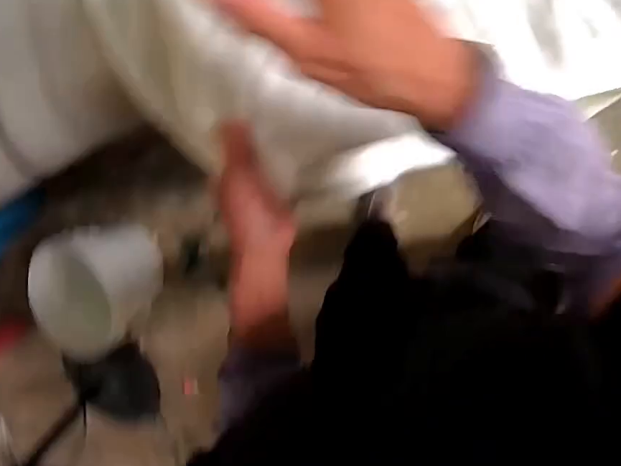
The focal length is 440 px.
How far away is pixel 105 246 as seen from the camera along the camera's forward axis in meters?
0.902

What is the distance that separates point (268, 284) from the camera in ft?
1.197

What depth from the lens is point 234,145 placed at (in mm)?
314

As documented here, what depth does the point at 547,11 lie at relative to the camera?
28.9 centimetres
